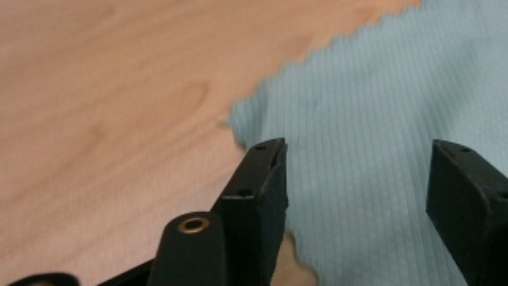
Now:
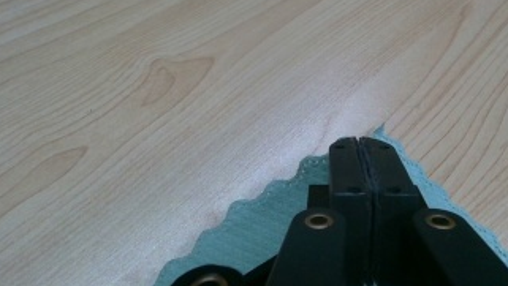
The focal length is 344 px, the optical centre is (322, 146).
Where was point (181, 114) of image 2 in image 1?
out of view
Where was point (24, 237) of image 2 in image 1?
out of view
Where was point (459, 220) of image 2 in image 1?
on the gripper
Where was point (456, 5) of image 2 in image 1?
out of view
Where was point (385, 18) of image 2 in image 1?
out of view
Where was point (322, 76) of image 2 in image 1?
out of view
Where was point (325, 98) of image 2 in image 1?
out of view
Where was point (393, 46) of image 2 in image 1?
out of view
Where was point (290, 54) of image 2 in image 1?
out of view
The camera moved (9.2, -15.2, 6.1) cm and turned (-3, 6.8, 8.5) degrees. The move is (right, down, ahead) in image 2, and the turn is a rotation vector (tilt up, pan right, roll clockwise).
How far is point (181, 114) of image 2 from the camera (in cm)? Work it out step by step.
Match in image 1: out of view, so can't triangulate
Estimated depth ≈ 15.0 cm
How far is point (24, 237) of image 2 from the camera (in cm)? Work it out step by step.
Match in image 1: out of view, so can't triangulate
Estimated depth ≈ 12.3 cm
